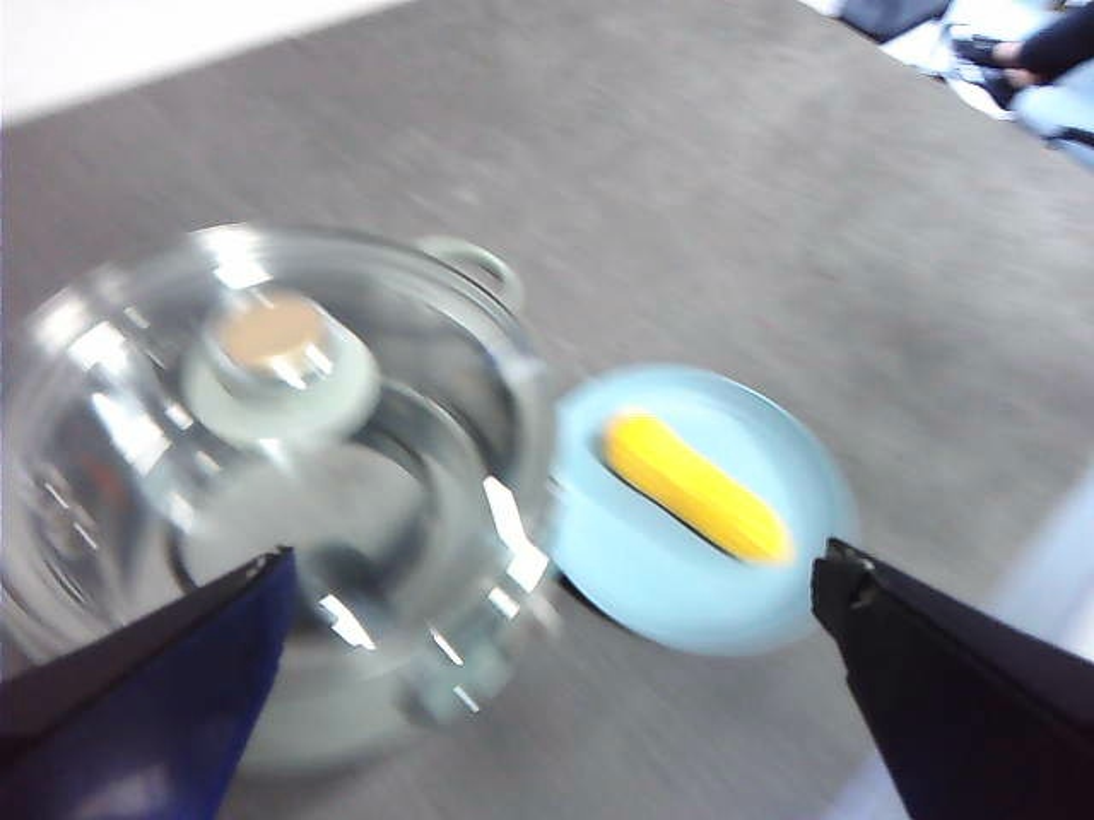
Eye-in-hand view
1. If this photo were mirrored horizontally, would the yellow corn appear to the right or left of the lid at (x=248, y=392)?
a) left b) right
a)
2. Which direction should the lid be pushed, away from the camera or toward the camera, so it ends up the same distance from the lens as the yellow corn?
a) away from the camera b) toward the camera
a)
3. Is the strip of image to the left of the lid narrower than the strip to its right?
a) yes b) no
a)
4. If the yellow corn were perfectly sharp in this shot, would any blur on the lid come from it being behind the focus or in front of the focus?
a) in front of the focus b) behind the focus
a)
